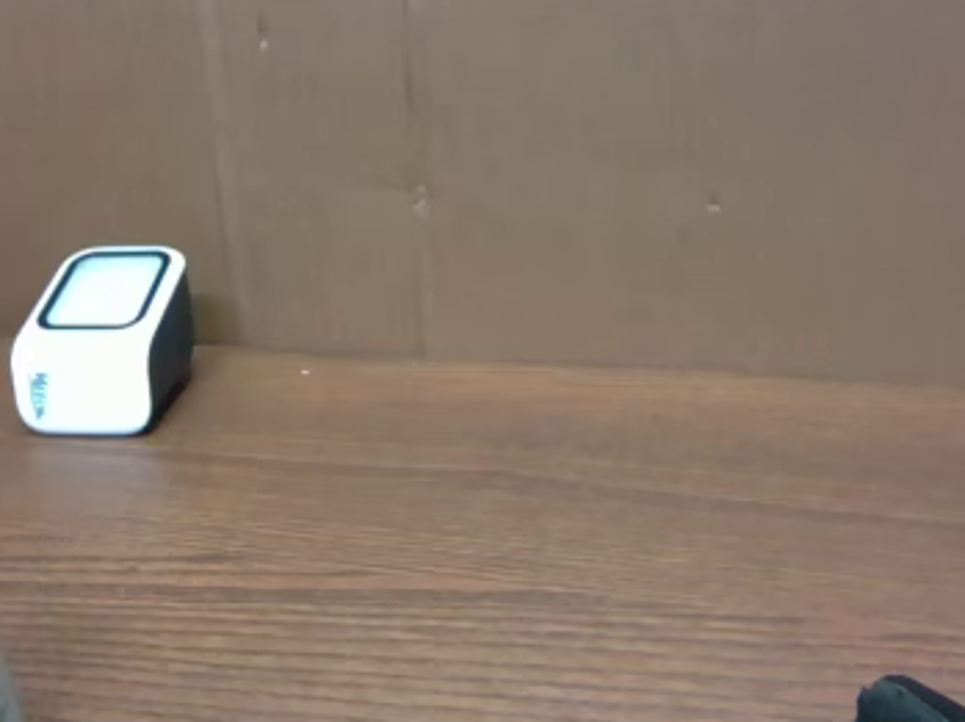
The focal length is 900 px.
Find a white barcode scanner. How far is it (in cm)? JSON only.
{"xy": [106, 341], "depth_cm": 54.9}
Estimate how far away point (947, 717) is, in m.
0.079
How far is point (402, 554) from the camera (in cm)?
43.9
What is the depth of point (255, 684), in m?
0.362
